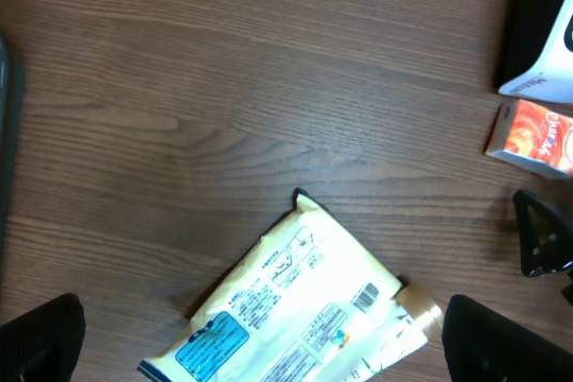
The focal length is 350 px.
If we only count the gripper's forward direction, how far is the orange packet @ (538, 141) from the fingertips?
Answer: approx. 0.233 metres
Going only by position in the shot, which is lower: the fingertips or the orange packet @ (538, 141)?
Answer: the fingertips
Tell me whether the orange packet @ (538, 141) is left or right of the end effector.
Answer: right
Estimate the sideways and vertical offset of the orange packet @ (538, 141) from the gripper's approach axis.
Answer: 0.259 metres to the right; 0.025 metres down
